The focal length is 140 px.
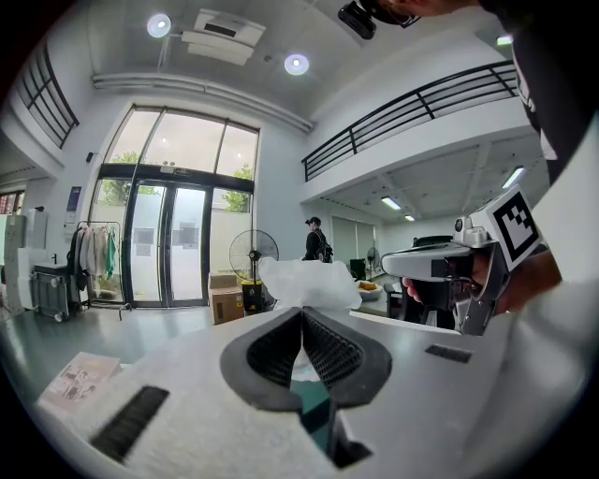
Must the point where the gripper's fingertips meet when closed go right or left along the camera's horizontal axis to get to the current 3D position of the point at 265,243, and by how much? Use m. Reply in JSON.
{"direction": "left", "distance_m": 0.575}

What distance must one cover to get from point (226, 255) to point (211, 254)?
1.083 ft

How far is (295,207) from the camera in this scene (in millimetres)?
3664

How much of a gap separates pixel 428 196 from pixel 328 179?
340.5 centimetres

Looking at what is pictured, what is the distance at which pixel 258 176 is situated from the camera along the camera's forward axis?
3.126 metres

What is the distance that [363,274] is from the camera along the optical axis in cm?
485.7

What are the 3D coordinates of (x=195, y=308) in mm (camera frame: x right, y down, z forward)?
(-2066, 1382, 2222)

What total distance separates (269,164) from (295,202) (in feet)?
3.950

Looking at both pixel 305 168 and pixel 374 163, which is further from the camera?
pixel 305 168

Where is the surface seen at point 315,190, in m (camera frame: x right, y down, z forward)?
(0.362, -1.138, 3.270)

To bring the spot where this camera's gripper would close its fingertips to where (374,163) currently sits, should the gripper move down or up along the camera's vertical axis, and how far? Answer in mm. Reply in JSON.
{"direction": "up", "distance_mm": 1329}

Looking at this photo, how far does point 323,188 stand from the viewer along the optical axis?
307.3 centimetres

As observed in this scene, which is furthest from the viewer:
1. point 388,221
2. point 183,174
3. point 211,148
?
point 388,221

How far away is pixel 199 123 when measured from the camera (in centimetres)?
246.7

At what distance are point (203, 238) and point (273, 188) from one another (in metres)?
1.950

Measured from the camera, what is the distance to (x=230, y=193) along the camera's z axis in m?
2.916

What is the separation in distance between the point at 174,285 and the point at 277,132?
15.063 ft

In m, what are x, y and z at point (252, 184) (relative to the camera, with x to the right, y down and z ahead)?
(-1.166, -1.282, 3.189)

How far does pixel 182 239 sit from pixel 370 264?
6220 millimetres

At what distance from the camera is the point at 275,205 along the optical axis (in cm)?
332.6

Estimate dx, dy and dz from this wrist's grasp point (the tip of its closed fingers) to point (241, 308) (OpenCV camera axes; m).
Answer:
(-0.947, 1.076, 1.921)

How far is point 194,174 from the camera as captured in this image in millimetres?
2394

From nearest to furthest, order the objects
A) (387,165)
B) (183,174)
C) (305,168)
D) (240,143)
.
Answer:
1. (387,165)
2. (183,174)
3. (240,143)
4. (305,168)

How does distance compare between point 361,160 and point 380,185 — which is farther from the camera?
point 380,185

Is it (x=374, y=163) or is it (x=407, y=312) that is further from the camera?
(x=374, y=163)

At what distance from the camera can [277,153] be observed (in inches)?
136.83

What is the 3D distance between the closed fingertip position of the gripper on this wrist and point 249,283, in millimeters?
2646
